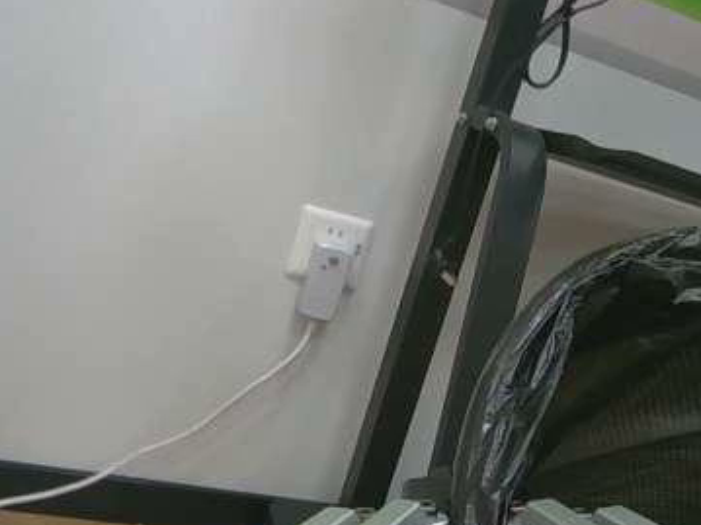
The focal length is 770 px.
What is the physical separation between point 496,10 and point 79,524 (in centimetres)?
74.2

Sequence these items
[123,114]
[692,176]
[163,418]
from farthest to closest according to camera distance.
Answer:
[163,418]
[123,114]
[692,176]

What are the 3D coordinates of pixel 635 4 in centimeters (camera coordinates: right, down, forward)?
(33.8, -30.6, 90.3)

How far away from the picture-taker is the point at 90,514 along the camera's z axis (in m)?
0.93

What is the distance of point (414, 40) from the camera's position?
86.8cm

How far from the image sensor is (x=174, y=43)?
2.710ft

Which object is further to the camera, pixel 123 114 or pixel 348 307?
pixel 348 307

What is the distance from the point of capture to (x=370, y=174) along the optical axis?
2.940ft

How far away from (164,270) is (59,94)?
20.8 cm

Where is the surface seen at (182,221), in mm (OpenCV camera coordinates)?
(-183, -44, 872)

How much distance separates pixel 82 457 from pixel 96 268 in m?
0.23

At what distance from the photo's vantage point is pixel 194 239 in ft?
2.88

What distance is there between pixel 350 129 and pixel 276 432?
378 mm

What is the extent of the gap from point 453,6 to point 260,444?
564 mm

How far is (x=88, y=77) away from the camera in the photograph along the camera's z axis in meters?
0.82

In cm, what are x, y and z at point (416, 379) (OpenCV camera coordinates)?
(7.2, 12.5, 81.5)

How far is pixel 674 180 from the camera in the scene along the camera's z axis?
644 mm

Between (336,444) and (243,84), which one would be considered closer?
(243,84)

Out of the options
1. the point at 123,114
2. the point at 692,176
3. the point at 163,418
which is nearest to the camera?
the point at 692,176

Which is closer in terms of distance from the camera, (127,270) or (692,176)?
(692,176)

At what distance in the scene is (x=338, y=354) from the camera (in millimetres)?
943

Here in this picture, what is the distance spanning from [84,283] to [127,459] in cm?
21.9

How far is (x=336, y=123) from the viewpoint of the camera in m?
0.88
